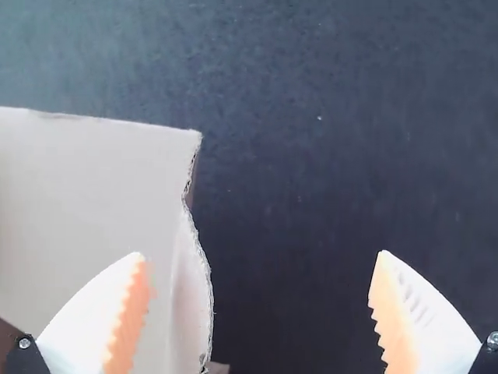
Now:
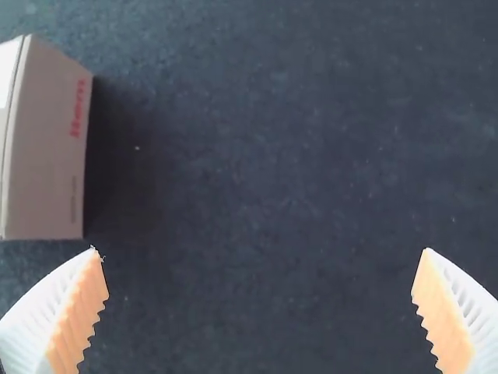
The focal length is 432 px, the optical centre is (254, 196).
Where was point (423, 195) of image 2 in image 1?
out of view
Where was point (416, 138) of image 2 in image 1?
out of view
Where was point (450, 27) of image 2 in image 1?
out of view
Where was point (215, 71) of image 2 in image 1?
out of view
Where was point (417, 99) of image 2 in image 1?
out of view
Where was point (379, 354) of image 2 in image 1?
out of view
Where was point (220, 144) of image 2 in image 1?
out of view
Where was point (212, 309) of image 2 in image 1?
out of view
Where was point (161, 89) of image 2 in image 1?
out of view
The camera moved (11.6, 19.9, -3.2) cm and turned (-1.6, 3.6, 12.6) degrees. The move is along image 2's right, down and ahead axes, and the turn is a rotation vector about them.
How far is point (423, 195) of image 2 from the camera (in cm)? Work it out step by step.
In image 1: out of view, so can't triangulate
Depth by eye ≈ 25.3 cm
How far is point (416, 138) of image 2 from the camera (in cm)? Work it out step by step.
In image 1: out of view, so can't triangulate
Depth by eye ≈ 25.8 cm
